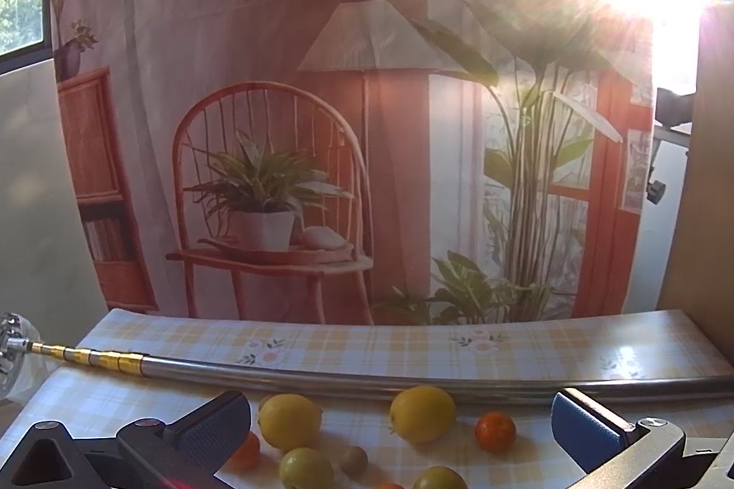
Report the depth value at the small yellow-green round fruit @ x=421, y=412. In cm, please. Round it. -> ~42 cm
Determine the physical width of the small yellow-green round fruit @ x=421, y=412. In cm, please. Round it. -> ~6 cm
